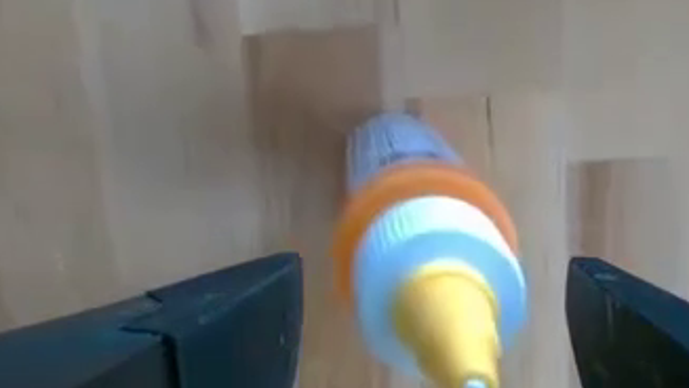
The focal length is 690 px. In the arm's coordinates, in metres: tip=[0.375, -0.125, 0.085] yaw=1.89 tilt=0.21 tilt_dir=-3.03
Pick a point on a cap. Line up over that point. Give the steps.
Cap: at (443, 313)
Spot straight below the gripper: (445, 282)
Error right in the image ~ -0.002 m
Error up in the image ~ 0.000 m
Image right, in the arm's axes = (cos(yaw), sin(yaw)) = (cos(1.89), sin(1.89)) = (-0.314, 0.949)
Image up, in the arm's axes = (-sin(yaw), cos(yaw)) = (-0.949, -0.314)
Move = error right * image right + error up * image up = -0.002 * (-0.314, 0.949) + 0.000 * (-0.949, -0.314) = (0.001, -0.002) m
Target = tip + move = (0.375, -0.125) + (0.001, -0.002) = (0.376, -0.127) m
Length of the move = sqrt(0.001**2 + (-0.002)**2) = 0.002 m
Lined up already (within 0.02 m)? 0.002 < 0.02, so yes
